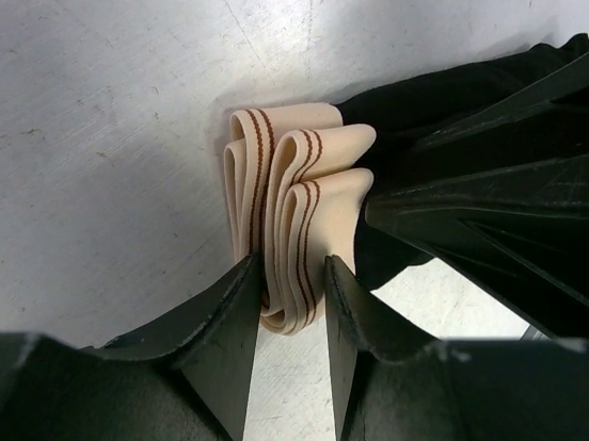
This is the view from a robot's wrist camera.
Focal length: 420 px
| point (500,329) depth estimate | 344 mm. |
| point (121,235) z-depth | 124 mm. |
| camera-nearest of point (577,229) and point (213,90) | Point (577,229). |
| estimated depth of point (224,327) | 86 mm. |
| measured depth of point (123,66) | 110 mm. |
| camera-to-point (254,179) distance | 129 mm. |
